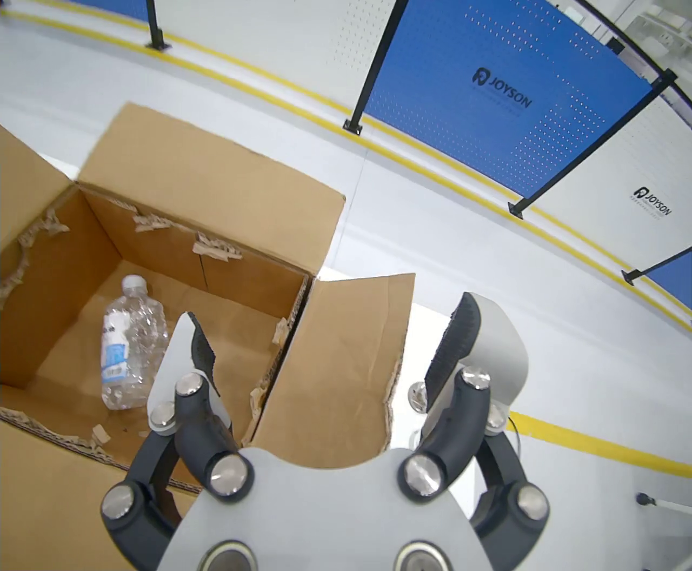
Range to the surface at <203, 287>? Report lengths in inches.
Around 16.7 in.
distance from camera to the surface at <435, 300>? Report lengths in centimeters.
The surface at <435, 300> sits about 135.8 cm away.
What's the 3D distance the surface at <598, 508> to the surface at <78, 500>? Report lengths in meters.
It comes to 1.973 m.
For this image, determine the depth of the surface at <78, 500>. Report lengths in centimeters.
17.6 cm from the camera.
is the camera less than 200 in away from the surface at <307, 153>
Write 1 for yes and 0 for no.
1
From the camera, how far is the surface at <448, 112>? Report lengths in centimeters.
The camera is 171.6 cm from the surface at <448, 112>.
